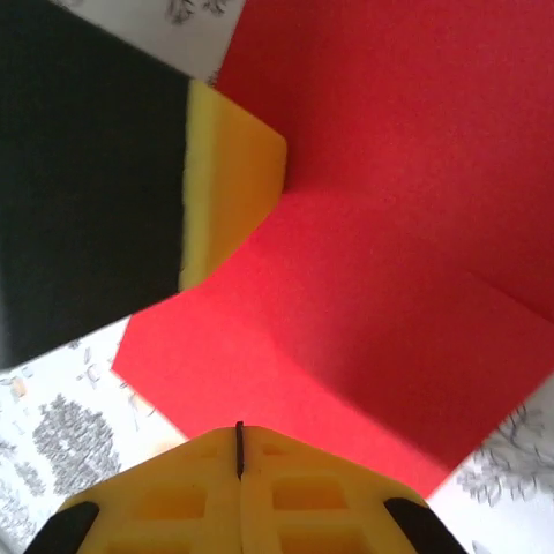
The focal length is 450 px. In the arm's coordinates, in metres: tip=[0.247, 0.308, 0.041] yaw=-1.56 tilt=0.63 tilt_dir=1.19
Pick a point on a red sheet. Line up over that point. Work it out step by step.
Red sheet: at (417, 283)
Where the gripper would land: (302, 391)
Gap right in the picture ≈ 0.026 m
Gap up in the picture ≈ 0.033 m
Picture right, in the arm's axes = (cos(yaw), sin(yaw)) = (cos(-1.56), sin(-1.56)) = (0.011, -1.000)
Picture up, in the arm's axes = (-sin(yaw), cos(yaw)) = (1.000, 0.011)
Move = gap right × picture right + gap up × picture up = 0.026 × (0.011, -1.000) + 0.033 × (1.000, 0.011) = (0.033, -0.026) m
New position = tip + move = (0.247, 0.308) + (0.033, -0.026) = (0.280, 0.282) m
Length of the move = √(0.033² + (-0.026)²) = 0.042 m
Lined up before the move (within 0.02 m)? 0.042 ≥ 0.02, so no
